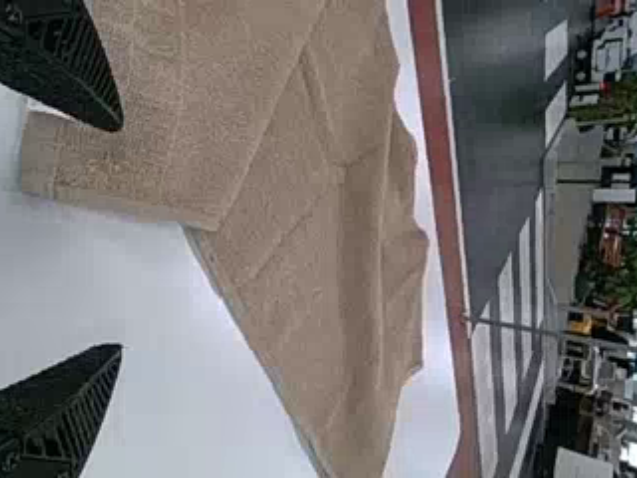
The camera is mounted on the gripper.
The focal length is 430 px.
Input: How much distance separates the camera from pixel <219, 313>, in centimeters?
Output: Approx. 31.0 cm
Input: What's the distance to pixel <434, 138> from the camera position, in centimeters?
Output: Approx. 279.4 cm
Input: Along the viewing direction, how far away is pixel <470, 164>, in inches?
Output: Approx. 135.6 in
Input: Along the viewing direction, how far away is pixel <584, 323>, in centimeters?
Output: Approx. 787.0 cm
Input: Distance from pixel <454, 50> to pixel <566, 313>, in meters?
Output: Approx. 6.637 m
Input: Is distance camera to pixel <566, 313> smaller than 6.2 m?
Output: Nope
